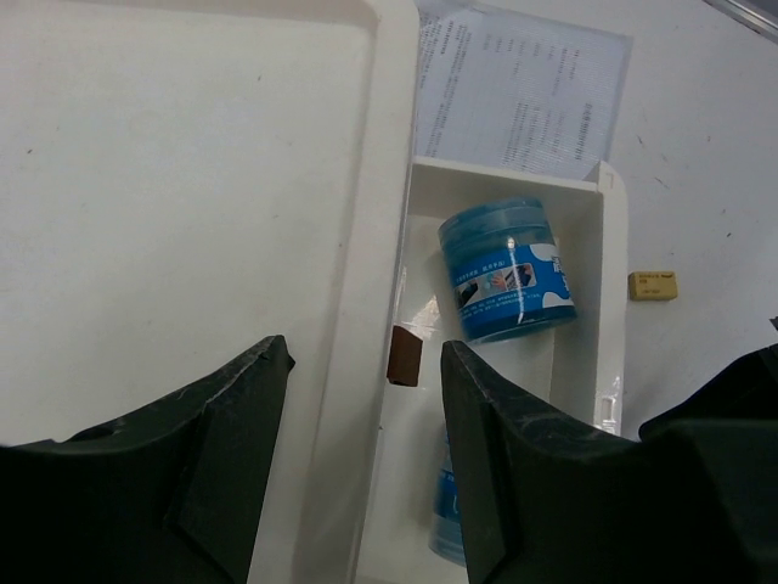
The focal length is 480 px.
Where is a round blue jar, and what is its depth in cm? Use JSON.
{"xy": [512, 292], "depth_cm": 25.1}
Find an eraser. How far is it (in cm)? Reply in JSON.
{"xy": [647, 285], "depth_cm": 38.1}
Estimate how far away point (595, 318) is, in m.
0.25
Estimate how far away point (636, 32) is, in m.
0.46
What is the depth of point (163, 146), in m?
0.17
